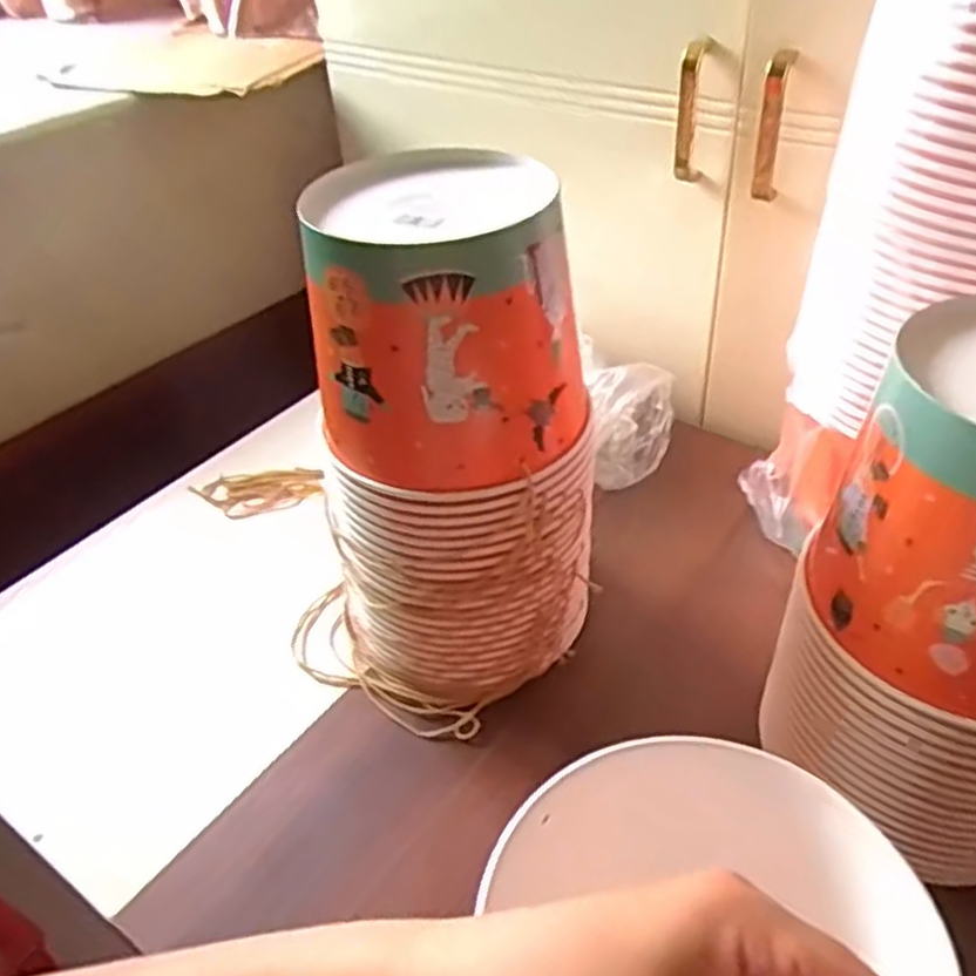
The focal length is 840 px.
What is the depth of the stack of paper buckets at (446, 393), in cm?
50.0
